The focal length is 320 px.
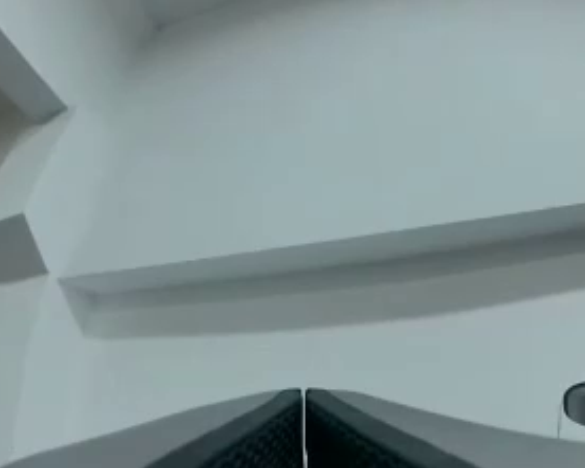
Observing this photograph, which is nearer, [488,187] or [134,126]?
[488,187]

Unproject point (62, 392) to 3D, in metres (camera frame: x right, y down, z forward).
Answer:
(-0.700, 0.481, 0.799)

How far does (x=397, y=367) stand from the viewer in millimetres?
674

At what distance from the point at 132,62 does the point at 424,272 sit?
1.75 metres

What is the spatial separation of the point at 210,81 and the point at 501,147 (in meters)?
1.07

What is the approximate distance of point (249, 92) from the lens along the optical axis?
1.09 m

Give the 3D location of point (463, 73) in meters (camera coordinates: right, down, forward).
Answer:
(0.535, -0.511, 0.873)

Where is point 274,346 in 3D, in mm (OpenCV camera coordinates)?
(-46, 282, 776)

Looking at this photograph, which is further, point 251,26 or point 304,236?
point 251,26

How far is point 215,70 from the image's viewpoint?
124.4 cm

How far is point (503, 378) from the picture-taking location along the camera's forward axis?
59.4cm

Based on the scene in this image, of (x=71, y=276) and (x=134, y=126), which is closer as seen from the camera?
(x=71, y=276)

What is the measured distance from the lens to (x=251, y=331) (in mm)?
812

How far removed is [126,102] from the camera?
133.7 centimetres

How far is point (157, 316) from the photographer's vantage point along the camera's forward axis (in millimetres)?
909

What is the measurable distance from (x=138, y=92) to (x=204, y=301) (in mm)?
1081

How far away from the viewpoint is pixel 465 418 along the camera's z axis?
57.7cm

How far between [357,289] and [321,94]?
624 mm

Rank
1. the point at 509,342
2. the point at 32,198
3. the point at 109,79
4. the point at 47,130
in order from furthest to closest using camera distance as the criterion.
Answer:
1. the point at 109,79
2. the point at 47,130
3. the point at 32,198
4. the point at 509,342

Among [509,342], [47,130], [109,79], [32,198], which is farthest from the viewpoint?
[109,79]

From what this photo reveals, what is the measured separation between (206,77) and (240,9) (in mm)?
702

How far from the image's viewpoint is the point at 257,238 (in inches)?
29.66

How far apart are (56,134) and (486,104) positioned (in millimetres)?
1439
